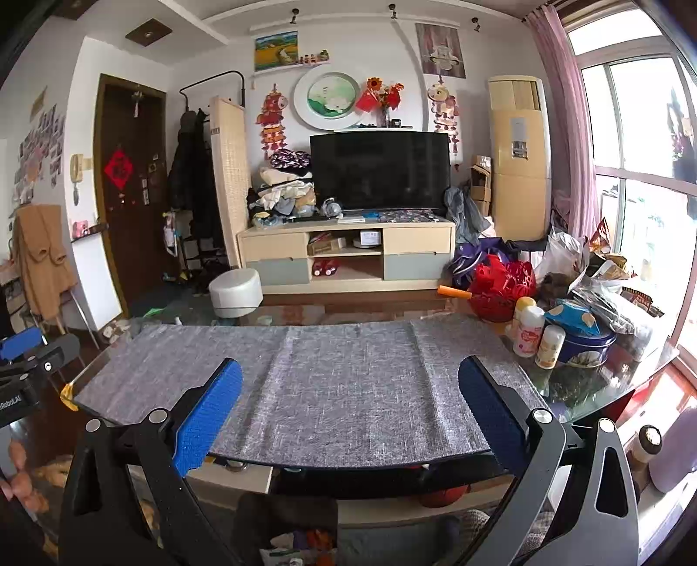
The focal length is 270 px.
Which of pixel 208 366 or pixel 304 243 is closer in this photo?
pixel 208 366

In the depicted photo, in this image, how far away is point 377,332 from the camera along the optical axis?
632mm

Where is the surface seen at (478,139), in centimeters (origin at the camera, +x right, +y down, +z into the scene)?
(111.7, -125.5, 185.1)

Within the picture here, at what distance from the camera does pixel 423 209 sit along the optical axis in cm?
198.6

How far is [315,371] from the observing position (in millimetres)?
510

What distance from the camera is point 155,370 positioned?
19.35 inches

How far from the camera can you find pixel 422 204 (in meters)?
1.98

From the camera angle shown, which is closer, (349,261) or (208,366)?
(208,366)

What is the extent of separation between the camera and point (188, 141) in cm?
174.6

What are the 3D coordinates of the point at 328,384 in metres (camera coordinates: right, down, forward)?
(-0.036, 0.182, 0.475)

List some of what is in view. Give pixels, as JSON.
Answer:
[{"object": "bin", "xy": [288, 527]}]

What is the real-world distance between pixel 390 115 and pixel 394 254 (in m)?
1.19

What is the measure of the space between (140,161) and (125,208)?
528 mm

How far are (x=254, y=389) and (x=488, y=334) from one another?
0.53 m

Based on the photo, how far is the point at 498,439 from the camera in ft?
0.23

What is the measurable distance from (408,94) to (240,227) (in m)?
1.72

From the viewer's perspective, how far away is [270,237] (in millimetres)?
1737

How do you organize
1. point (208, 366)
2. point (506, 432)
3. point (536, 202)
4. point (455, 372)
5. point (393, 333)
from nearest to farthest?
point (506, 432) → point (455, 372) → point (208, 366) → point (393, 333) → point (536, 202)
